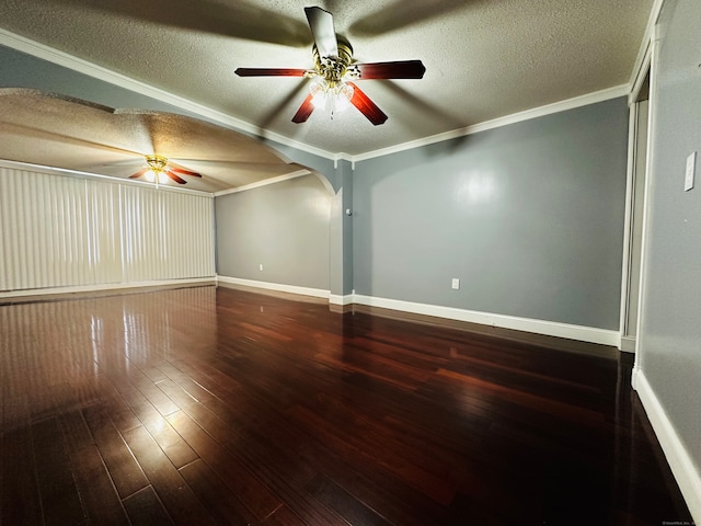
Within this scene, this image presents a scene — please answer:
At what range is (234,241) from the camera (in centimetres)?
652

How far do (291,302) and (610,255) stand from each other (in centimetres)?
395

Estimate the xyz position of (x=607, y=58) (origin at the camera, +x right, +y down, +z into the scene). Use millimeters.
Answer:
(1932, -1536, 2010)

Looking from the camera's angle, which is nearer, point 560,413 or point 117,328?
point 560,413

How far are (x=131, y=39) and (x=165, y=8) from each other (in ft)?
1.58

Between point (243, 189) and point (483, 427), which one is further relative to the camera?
point (243, 189)

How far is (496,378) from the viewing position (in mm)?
1863

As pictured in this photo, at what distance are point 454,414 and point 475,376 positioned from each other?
0.54 m

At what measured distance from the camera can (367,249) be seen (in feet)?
13.7

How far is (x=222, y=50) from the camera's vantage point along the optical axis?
1.95 metres

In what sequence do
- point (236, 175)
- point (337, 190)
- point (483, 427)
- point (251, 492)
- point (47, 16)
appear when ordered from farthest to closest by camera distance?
point (236, 175) > point (337, 190) > point (47, 16) > point (483, 427) > point (251, 492)

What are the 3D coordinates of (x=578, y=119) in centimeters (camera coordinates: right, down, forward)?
(219, -137, 257)

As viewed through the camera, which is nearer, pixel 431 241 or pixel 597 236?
pixel 597 236

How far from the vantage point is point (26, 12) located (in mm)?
1613

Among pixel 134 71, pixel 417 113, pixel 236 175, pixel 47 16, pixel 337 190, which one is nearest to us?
pixel 47 16

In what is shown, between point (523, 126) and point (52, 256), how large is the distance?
7.85m

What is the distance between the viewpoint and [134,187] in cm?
588

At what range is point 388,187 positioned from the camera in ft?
12.8

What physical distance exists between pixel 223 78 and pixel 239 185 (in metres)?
4.16

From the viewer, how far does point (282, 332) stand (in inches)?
113

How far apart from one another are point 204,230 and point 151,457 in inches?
263

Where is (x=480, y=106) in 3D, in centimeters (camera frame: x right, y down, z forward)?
(132, -159, 272)

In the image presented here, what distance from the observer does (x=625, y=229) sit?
2355mm
